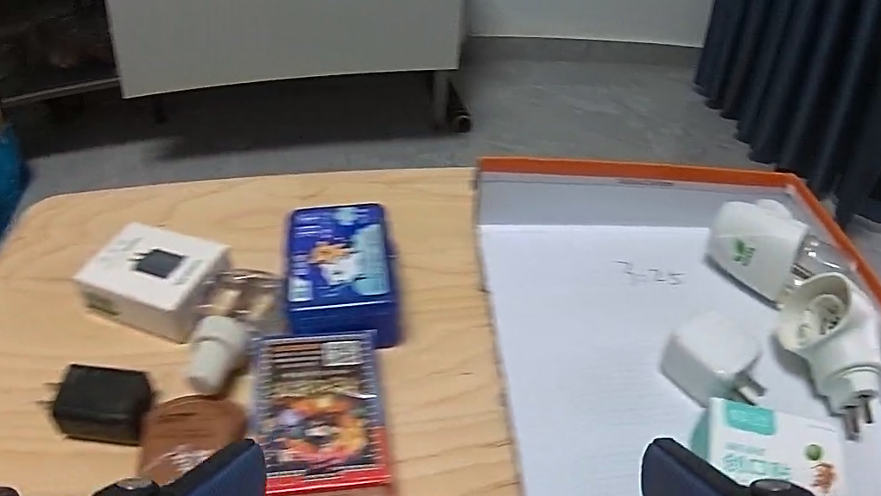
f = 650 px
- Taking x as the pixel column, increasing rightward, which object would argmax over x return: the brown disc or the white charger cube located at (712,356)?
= the white charger cube
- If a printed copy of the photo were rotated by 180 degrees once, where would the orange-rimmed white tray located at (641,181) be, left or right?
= left
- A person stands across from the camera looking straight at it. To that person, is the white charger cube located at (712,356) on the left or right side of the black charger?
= left
